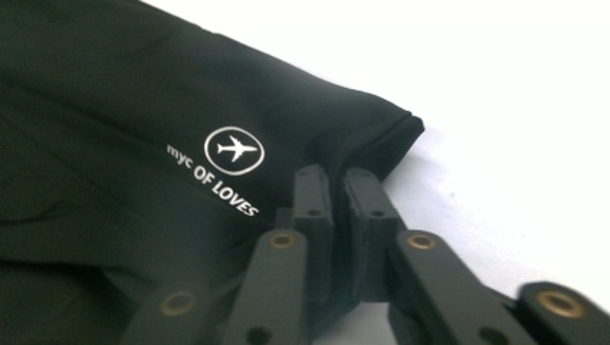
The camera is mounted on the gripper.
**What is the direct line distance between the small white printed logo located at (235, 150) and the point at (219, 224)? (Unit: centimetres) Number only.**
3.9

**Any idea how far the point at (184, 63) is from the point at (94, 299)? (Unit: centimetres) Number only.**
13.6

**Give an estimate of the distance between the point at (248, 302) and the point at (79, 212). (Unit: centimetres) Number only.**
13.1

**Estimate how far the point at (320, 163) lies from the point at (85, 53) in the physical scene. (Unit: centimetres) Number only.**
18.4

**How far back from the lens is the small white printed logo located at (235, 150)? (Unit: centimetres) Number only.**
14.8

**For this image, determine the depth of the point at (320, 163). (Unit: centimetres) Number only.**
12.7

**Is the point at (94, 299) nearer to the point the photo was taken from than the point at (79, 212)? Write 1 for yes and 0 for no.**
1

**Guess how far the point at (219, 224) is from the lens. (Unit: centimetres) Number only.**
12.5

